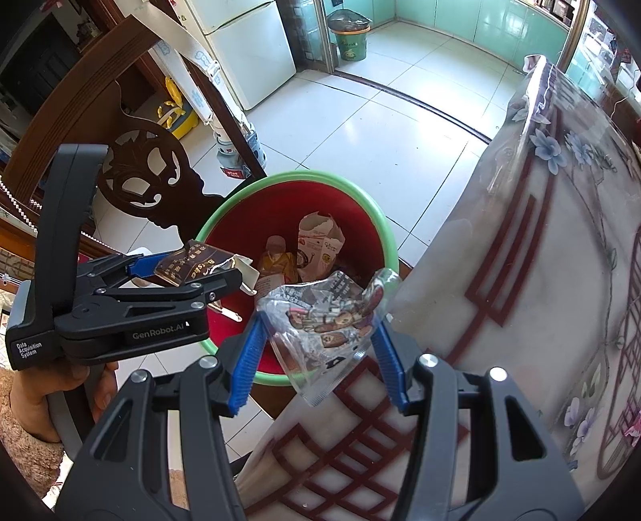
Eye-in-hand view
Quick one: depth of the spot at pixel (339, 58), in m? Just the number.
1.370
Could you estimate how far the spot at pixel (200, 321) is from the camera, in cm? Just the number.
10.8
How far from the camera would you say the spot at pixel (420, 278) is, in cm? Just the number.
17.4
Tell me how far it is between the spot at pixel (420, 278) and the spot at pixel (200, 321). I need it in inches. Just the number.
5.9
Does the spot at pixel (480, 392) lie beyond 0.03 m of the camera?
Yes.
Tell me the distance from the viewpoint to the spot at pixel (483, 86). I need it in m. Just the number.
1.133
